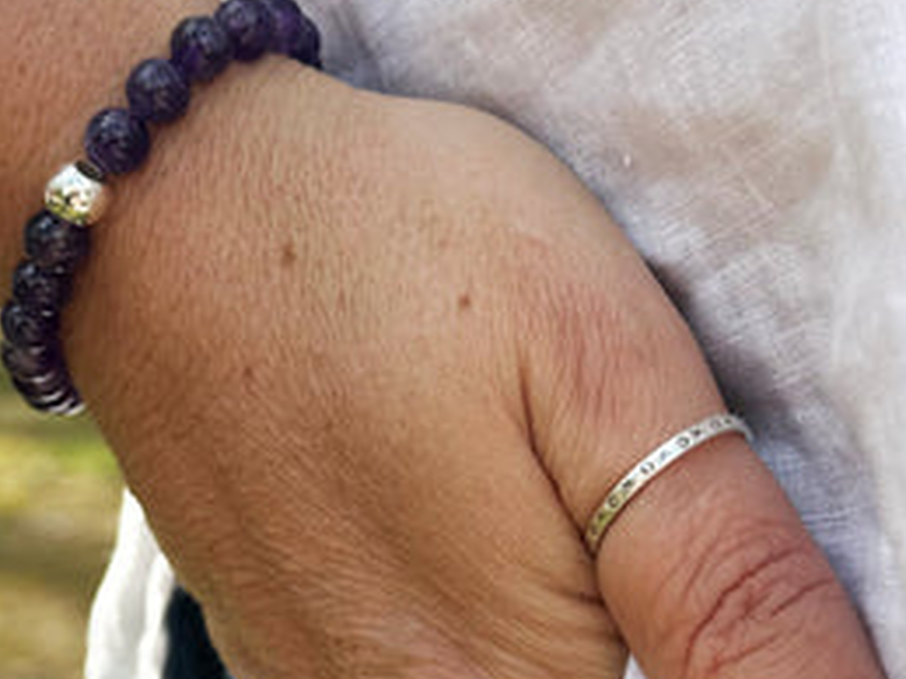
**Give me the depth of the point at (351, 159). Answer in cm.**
33.0 cm.

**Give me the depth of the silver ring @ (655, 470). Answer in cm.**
31.1 cm.

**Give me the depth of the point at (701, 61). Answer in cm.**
31.0 cm.

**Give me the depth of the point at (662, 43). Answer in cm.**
31.4 cm.

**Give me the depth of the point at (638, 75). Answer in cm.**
31.8 cm.

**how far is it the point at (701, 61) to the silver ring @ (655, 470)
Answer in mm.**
44 mm.

